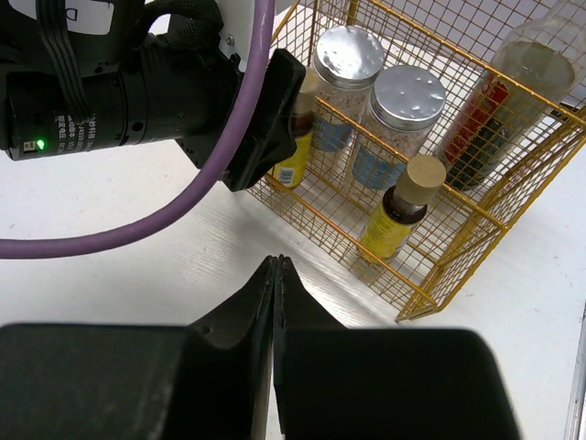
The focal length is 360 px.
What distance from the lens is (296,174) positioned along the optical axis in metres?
0.378

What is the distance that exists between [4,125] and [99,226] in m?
0.297

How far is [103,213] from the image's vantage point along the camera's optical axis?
1.426 ft

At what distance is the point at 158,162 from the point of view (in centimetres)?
46.1

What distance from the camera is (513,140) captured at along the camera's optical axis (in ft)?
1.024

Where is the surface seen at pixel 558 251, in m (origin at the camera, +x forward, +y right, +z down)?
(0.429, 0.322, 0.032)

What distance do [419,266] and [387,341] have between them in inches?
16.03

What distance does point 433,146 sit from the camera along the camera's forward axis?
1.541 feet

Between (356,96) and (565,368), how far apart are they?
364mm

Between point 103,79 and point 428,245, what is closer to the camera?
point 103,79

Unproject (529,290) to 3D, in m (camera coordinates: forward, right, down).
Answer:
(0.411, 0.274, 0.075)

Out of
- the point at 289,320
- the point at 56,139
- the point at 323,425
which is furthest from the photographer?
the point at 56,139

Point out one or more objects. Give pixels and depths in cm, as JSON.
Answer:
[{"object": "tall amber black-capped bottle", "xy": [494, 115], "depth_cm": 29.9}]

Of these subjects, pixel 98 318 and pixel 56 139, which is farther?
pixel 98 318

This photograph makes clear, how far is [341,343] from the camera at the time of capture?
1.30 inches

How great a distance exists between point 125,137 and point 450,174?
1.038 ft

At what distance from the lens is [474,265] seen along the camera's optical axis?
277 mm

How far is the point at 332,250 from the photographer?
1.368 feet
